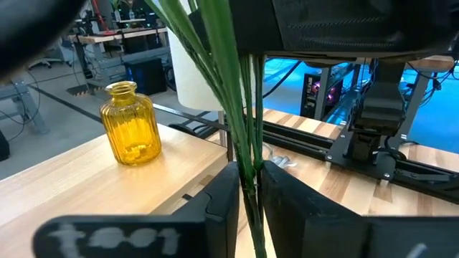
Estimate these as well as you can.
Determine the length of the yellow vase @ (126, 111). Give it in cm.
10.2 centimeters
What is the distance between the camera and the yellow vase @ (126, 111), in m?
0.266 meters
